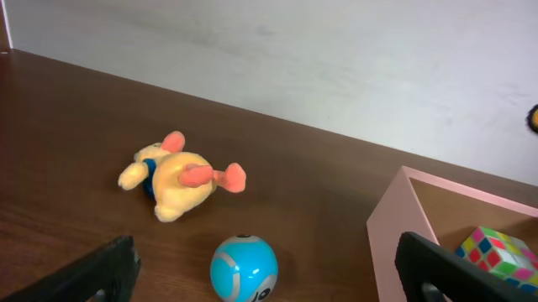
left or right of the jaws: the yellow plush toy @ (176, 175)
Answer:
left
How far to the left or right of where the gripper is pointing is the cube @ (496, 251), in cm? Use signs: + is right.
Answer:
26.1
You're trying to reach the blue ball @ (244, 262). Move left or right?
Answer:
left
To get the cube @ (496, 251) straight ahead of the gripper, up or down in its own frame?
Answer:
down
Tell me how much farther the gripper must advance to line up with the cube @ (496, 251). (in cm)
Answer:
15.9
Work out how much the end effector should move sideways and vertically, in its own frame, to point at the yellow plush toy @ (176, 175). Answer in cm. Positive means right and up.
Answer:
-9.5, -7.1
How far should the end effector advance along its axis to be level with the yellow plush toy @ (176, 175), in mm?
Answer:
166
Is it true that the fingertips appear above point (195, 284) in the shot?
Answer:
yes
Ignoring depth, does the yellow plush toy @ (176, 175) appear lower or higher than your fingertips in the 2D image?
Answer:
higher
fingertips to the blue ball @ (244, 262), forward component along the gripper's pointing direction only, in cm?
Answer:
8.4
